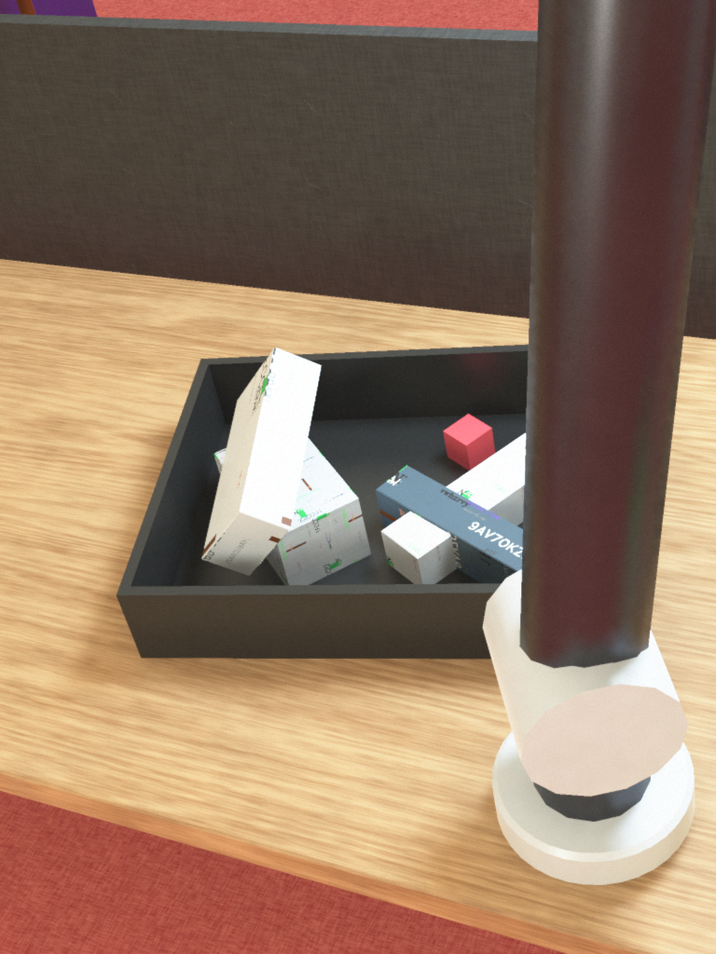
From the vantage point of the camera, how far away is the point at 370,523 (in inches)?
50.56

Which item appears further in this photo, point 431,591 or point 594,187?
point 431,591

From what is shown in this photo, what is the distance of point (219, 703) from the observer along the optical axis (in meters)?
1.164

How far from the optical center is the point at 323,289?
1671 millimetres

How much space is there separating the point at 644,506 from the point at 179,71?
91.9 centimetres

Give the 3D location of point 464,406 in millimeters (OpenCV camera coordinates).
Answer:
(98, -65, 1363)

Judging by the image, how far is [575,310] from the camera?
72.5 cm

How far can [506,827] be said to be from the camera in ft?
3.307

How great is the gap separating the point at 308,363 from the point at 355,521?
140 millimetres

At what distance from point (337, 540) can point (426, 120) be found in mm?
474

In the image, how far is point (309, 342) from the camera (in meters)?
1.501

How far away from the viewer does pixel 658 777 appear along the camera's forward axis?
1.004 m

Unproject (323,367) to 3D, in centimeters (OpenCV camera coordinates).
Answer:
(-3.1, -10.0, 135.6)

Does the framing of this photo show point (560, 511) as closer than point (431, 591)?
Yes

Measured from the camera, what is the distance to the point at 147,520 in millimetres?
1226

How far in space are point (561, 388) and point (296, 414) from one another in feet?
1.583

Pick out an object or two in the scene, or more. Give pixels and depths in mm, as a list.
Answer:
- cube [469, 442]: 1295 mm

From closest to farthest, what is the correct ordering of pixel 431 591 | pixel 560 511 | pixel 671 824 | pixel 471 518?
1. pixel 560 511
2. pixel 671 824
3. pixel 431 591
4. pixel 471 518
